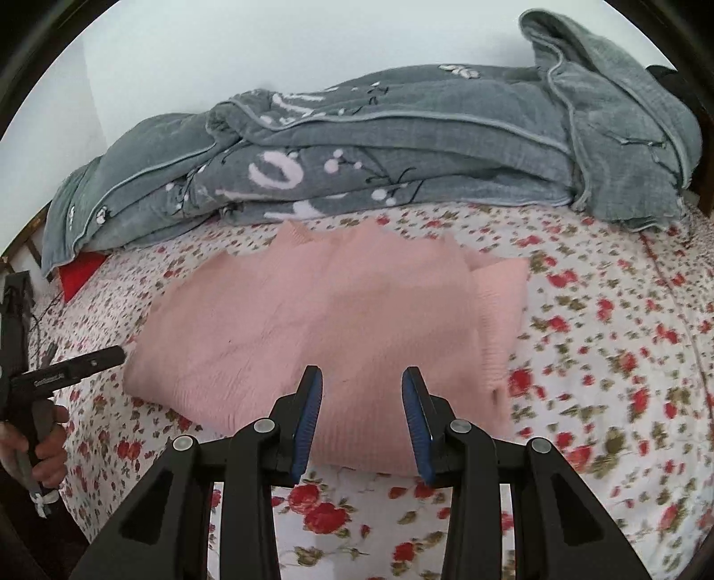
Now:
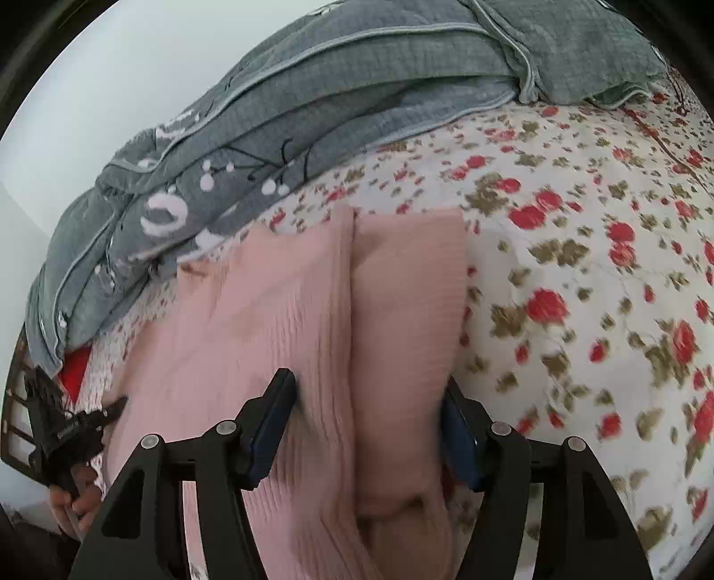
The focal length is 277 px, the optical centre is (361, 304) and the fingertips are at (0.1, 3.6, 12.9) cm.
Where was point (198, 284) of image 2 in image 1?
[301, 243]
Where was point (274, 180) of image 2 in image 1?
[386, 191]
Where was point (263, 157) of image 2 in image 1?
[388, 171]
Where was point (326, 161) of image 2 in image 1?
[430, 196]
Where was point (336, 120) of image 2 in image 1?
[447, 170]
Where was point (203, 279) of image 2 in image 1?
[308, 240]
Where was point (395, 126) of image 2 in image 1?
[486, 194]
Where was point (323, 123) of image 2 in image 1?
[439, 168]
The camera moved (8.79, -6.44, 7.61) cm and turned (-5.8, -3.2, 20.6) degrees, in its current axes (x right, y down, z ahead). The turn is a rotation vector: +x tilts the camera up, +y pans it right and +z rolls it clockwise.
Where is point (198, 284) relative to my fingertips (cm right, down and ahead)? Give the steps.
Match in image 1: (301, 243)
Lens distortion: too large to triangulate
Estimated depth ~ 24.2 cm
Right of the camera ~ -16.4 cm
Down from the camera ~ -2.0 cm
From the fingertips = (right, down, depth) - fingertips = (-16.4, -2.0, 24.2) - (0.1, 3.6, 12.9) = (-16.5, -5.6, 11.3) cm
Would closing now pinch that exact spot? no
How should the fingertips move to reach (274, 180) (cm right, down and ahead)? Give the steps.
Match in image 1: (386, 191)
Lens distortion: too large to triangulate
Estimated depth ~ 27.9 cm
Right of the camera ~ -9.9 cm
Down from the camera ~ -14.0 cm
From the fingertips = (right, down, depth) - fingertips = (-9.9, -14.0, 27.9) - (0.1, 3.6, 12.9) = (-10.0, -17.6, 15.0) cm
Would closing now pinch that exact spot? no
